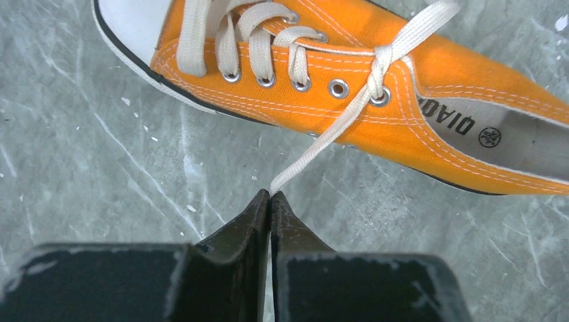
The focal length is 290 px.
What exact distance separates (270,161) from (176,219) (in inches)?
3.05

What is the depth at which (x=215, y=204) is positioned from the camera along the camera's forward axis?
195 millimetres

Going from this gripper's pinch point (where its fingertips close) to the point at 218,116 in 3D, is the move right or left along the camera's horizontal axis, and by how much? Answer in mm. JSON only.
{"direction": "left", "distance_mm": 36}

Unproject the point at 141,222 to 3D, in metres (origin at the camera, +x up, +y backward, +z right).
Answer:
(-0.042, -0.202, -0.099)

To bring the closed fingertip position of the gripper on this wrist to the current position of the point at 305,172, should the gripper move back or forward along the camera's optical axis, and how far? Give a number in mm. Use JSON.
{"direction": "forward", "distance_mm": 37}

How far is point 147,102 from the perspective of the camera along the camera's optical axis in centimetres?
18.8

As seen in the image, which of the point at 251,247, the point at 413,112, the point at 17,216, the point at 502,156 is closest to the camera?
the point at 251,247

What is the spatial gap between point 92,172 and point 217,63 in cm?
13.1

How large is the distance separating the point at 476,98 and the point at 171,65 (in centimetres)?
14.1

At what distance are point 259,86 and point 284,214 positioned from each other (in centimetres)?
6.3

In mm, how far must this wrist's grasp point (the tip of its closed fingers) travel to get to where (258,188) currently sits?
43

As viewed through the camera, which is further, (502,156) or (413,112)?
(502,156)

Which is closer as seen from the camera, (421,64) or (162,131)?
(421,64)

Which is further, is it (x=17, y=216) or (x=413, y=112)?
(x=17, y=216)

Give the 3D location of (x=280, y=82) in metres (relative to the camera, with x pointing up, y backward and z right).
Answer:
(0.037, -0.133, -0.001)

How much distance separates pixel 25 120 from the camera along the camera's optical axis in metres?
0.20

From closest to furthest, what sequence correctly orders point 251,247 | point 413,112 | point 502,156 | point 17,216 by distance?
point 251,247
point 413,112
point 502,156
point 17,216

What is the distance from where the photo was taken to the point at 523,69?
16.7 cm

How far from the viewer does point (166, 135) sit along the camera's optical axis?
19.0cm

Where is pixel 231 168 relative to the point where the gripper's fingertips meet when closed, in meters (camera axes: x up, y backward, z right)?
(0.014, -0.041, -0.028)

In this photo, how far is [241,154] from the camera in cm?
18.9

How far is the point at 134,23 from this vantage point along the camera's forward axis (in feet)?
0.45

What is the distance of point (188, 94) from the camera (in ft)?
0.49

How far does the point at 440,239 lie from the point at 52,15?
28.9cm

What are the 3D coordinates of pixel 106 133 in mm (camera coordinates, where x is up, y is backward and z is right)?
(20, -193, -119)

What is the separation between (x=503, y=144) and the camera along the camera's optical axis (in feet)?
0.50
